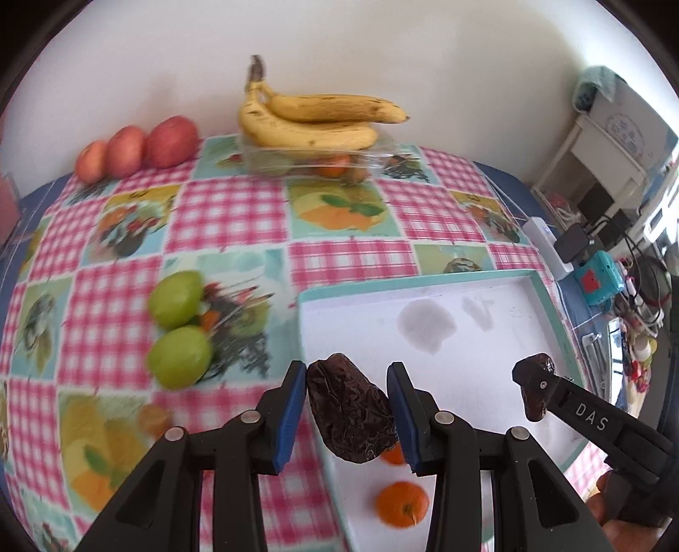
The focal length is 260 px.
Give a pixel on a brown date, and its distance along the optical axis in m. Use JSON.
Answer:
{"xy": [346, 418], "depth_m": 0.103}

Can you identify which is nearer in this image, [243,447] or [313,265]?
[243,447]

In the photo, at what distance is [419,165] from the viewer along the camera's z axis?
0.376 metres

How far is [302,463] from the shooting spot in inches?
5.98

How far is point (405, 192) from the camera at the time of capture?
31.8 cm

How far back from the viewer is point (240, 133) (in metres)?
0.228

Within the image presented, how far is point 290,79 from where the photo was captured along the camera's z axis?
0.911 feet

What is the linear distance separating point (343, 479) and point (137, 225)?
0.307 m

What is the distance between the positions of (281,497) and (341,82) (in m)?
0.495

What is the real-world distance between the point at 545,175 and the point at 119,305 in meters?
0.841

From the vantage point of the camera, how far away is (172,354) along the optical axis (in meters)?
0.136

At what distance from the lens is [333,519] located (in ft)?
0.437

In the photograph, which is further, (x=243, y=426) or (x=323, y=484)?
(x=323, y=484)

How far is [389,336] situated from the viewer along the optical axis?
0.688 ft

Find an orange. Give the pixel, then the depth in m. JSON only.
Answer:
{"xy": [401, 503], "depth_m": 0.123}

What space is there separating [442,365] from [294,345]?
0.408ft

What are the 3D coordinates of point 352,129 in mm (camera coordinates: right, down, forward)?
(10, -197, 256)

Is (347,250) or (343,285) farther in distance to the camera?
(347,250)

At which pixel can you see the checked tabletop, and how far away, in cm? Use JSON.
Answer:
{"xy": [237, 221], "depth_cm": 23.3}

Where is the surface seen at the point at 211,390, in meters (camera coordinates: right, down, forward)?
(-0.095, 0.066, 0.162)
